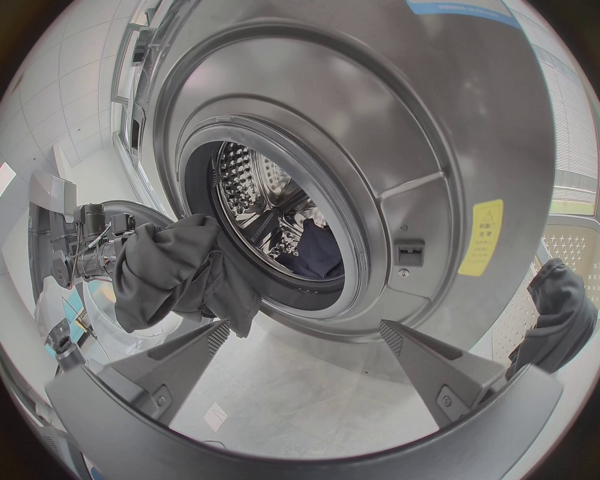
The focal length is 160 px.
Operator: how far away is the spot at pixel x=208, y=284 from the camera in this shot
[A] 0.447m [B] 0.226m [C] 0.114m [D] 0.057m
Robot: [B] 0.226m
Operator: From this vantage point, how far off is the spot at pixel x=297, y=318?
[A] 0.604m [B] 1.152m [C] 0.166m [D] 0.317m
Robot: [D] 0.317m
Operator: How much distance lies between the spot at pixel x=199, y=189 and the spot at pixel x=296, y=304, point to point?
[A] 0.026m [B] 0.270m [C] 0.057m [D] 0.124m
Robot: [B] 0.270m
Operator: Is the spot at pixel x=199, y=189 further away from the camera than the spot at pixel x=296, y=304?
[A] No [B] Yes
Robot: [A] No
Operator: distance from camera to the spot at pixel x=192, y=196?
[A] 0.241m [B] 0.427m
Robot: [A] 0.241m
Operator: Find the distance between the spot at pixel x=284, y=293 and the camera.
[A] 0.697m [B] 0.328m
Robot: [B] 0.328m
